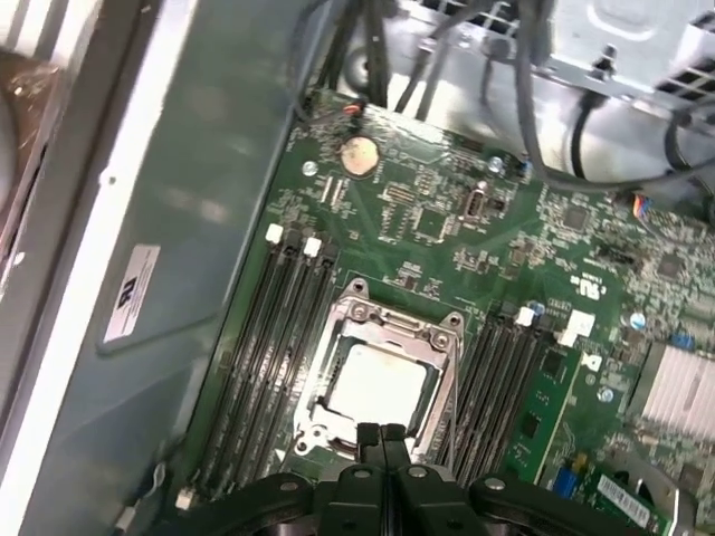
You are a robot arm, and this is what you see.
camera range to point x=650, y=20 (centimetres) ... 15.8
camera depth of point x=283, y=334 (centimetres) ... 24.1
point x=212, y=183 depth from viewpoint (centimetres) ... 16.4
